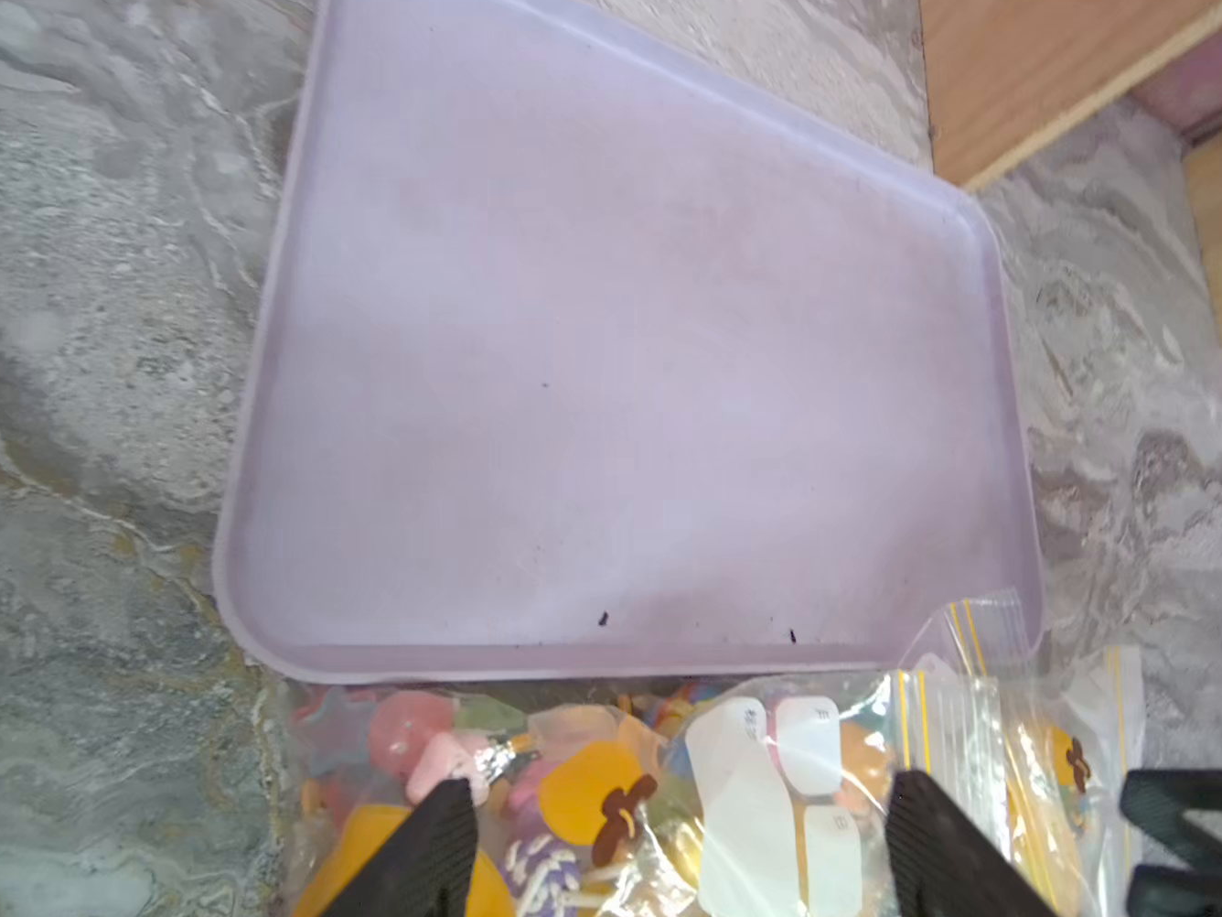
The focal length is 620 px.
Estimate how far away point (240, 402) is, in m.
0.192
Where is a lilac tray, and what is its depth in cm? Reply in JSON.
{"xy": [634, 426], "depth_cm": 25.3}
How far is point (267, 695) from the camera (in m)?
0.180
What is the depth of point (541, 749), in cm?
17.9
